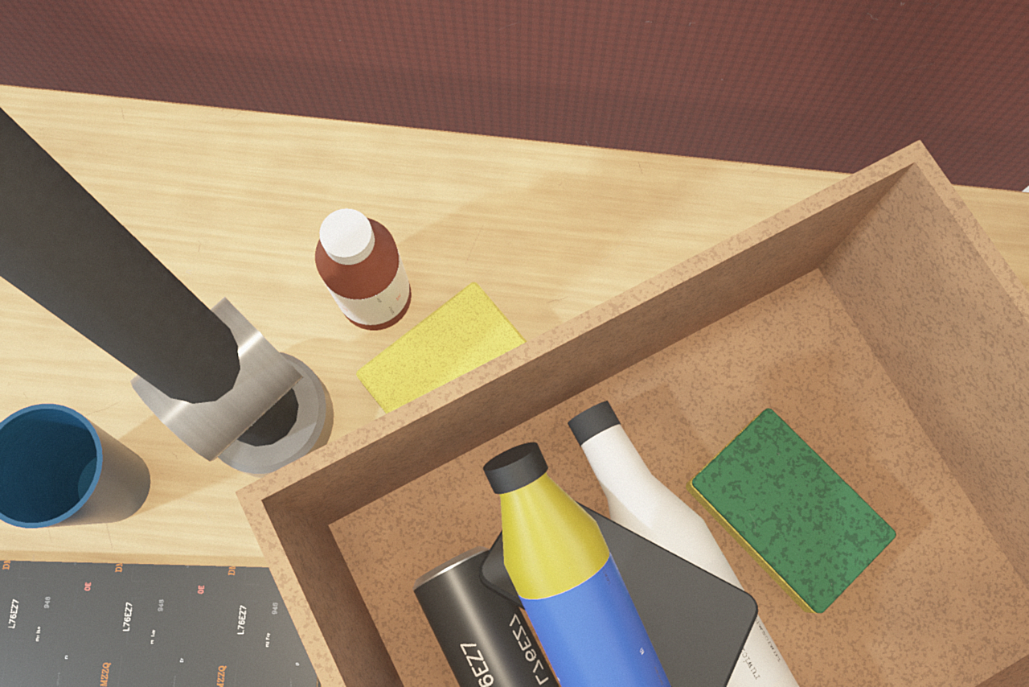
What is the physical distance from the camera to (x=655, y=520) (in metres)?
0.560

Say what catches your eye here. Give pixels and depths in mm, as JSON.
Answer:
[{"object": "bottle", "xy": [568, 579], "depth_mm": 447}, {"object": "cup", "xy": [65, 471], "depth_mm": 605}]

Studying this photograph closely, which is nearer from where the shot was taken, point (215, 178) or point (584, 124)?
point (215, 178)

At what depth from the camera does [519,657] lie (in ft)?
1.789

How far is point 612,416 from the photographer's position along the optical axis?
0.591m

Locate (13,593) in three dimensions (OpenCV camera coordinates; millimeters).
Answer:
(-317, 158, 592)

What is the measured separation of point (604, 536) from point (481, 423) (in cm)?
9.9

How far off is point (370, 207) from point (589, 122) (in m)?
0.408

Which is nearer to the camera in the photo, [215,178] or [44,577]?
[44,577]

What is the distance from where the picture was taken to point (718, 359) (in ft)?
2.108

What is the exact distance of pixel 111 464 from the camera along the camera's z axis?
0.544 meters

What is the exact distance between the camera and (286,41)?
92.5cm

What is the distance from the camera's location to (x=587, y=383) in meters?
0.616

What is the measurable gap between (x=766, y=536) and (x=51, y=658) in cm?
45.1

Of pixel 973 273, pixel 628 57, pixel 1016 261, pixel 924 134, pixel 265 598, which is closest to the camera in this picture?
pixel 973 273

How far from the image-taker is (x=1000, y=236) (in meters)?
0.669

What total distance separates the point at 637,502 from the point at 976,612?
0.235 m

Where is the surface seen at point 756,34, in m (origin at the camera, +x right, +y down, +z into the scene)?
(0.213, -0.273, 0.825)
